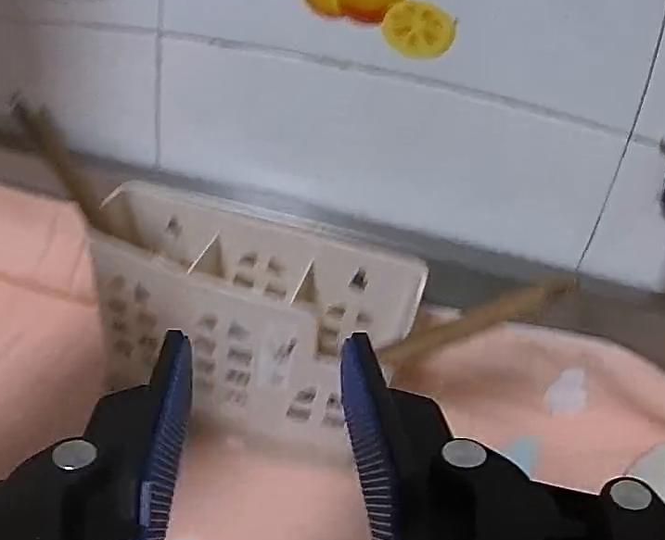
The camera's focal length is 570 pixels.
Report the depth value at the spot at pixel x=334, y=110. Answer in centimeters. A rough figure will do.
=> 37
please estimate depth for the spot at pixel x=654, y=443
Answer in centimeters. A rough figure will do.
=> 39
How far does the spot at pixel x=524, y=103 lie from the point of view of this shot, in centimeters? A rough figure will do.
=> 34
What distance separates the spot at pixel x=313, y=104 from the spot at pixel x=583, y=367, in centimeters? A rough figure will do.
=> 28
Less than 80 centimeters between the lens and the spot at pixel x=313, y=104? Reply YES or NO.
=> YES.
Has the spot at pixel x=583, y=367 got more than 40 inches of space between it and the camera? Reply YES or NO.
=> NO.
